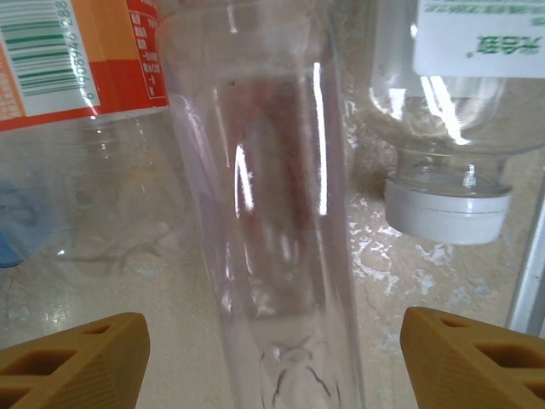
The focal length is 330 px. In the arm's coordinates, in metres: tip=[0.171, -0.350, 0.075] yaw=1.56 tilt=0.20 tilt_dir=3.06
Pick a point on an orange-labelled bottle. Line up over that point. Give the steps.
Orange-labelled bottle: at (77, 60)
Where the gripper would land: (269, 247)
Error right in the picture ≈ -0.046 m
Error up in the picture ≈ 0.070 m
Picture right, in the arm's axes = (cos(yaw), sin(yaw)) = (cos(1.56), sin(1.56)) = (0.011, 1.000)
Picture up, in the arm's axes = (-sin(yaw), cos(yaw)) = (-1.000, 0.011)
Move = error right × picture right + error up × picture up = -0.046 × (0.011, 1.000) + 0.070 × (-1.000, 0.011) = (-0.071, -0.045) m
New position = tip + move = (0.171, -0.350) + (-0.071, -0.045) = (0.100, -0.395) m
Distance to move = √((-0.071)² + (-0.045)²) = 0.084 m
Already lined up (within 0.02 m)? 0.084 ≥ 0.02, so no
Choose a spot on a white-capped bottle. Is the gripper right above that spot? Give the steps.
White-capped bottle: at (446, 204)
Where the gripper would land: (269, 247)
Error right in the picture ≈ 0.056 m
Error up in the picture ≈ 0.030 m
Picture right, in the arm's axes = (cos(yaw), sin(yaw)) = (cos(1.56), sin(1.56)) = (0.011, 1.000)
Picture up, in the arm's axes = (-sin(yaw), cos(yaw)) = (-1.000, 0.011)
Move = error right × picture right + error up × picture up = 0.056 × (0.011, 1.000) + 0.030 × (-1.000, 0.011) = (-0.029, 0.056) m
New position = tip + move = (0.171, -0.350) + (-0.029, 0.056) = (0.142, -0.294) m
Distance to move = √((-0.029)² + 0.056²) = 0.063 m
Lined up (within 0.02 m)? 0.063 ≥ 0.02, so no
